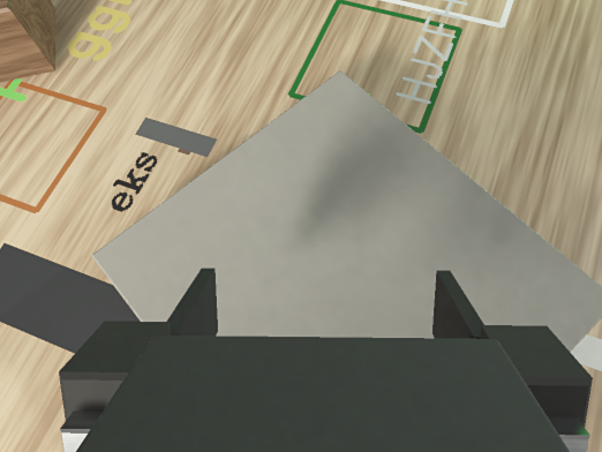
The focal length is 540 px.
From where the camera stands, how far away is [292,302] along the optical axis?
0.660 feet

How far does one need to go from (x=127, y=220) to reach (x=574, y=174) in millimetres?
215

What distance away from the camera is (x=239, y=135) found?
0.281 m

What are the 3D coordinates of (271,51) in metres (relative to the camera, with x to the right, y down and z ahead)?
(-0.016, -0.097, 0.303)

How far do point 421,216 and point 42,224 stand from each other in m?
0.183

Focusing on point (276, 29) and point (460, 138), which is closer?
point (460, 138)

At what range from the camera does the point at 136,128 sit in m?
0.289

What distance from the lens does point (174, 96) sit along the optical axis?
0.296 meters

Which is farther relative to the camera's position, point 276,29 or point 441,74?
point 276,29

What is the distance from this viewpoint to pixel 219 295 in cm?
20.5

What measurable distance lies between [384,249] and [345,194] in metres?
0.029

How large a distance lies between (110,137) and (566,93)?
9.33 inches

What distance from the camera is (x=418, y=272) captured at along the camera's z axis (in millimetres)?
201

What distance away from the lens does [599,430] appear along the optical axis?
20.5cm

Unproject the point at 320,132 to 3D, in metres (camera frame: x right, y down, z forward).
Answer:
(0.008, -0.040, 0.233)

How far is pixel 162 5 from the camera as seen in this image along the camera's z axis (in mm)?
327

